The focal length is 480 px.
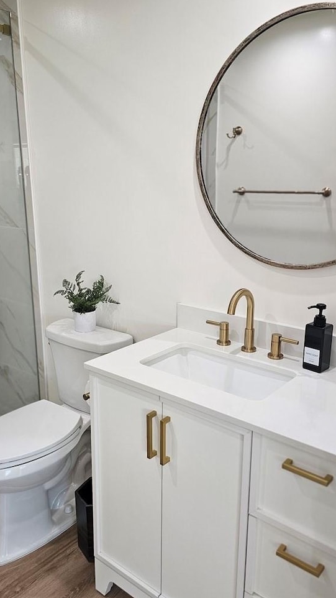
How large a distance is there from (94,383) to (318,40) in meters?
1.19

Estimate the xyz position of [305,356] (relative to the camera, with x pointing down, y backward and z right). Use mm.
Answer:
(172, -1436, 413)

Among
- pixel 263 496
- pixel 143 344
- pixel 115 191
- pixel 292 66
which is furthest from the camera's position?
pixel 115 191

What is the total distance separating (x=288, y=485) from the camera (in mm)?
1121

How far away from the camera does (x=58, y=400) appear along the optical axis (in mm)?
2451

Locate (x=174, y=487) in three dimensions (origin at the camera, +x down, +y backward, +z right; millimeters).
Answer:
(531, -1355, 19)

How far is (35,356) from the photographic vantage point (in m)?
2.54

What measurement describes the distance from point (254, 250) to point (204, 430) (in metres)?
0.63

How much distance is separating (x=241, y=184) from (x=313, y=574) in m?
1.12

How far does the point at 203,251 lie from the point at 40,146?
103 centimetres

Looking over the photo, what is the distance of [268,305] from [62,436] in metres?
0.91

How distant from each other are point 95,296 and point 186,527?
1.00 m

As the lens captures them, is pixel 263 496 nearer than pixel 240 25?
Yes

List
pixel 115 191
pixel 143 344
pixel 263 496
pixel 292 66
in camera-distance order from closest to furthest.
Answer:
pixel 263 496 < pixel 292 66 < pixel 143 344 < pixel 115 191

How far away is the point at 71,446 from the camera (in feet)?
6.09

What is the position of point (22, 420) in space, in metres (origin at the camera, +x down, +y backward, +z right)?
(0.48, -1.92, -0.58)

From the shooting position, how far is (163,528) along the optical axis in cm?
141

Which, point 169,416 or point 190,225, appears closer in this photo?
point 169,416

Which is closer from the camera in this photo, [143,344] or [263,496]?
[263,496]

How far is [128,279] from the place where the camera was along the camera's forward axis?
2.02 m

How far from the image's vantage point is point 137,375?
1393mm

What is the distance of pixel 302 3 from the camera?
53.7 inches

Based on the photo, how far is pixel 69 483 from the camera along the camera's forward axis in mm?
2098
